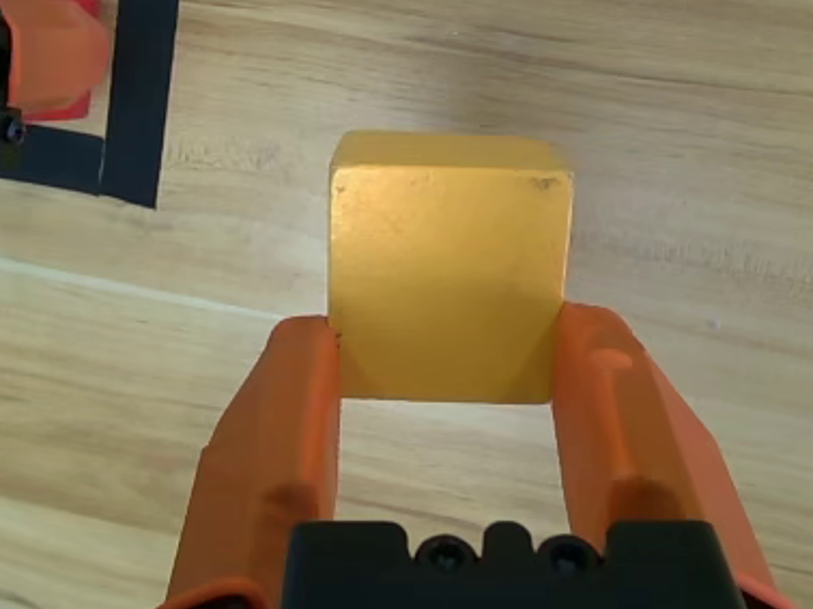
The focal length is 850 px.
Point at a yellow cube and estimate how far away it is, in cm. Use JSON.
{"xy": [446, 220], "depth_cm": 14.0}
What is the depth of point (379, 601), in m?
0.076
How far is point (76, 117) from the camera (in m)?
0.265
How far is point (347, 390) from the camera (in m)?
0.151
